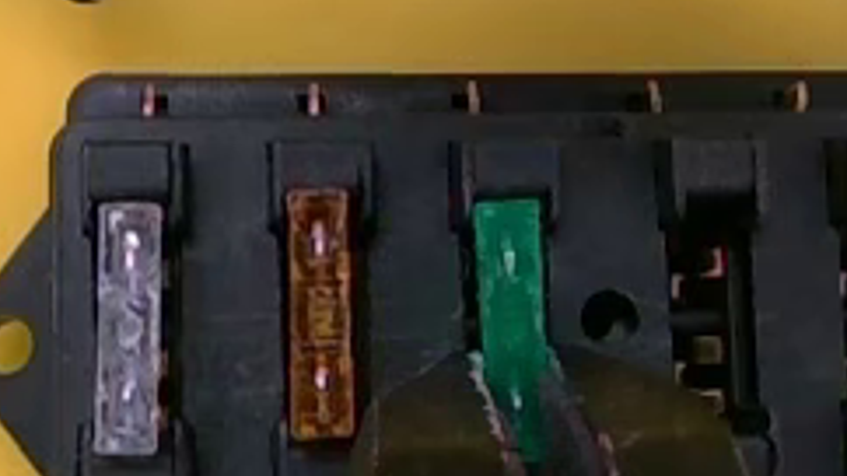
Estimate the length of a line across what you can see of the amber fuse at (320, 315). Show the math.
Actual span: about 2.0 cm
Edge pixels: (318, 190), (322, 438)
Apparent span = sqrt((322 - 318)^2 + (438 - 190)^2) = 248 px
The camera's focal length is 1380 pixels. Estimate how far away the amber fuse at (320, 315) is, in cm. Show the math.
Depth = focal length * actual span / apparent span = 1380 * 2.0 / 248 = 11.1 cm
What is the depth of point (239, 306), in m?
0.114
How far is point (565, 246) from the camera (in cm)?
11.6
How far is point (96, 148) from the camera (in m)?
0.113
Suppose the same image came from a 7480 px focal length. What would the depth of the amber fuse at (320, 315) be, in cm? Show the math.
Depth = focal length * actual span / apparent span = 7480 * 2.0 / 248 = 60.3 cm
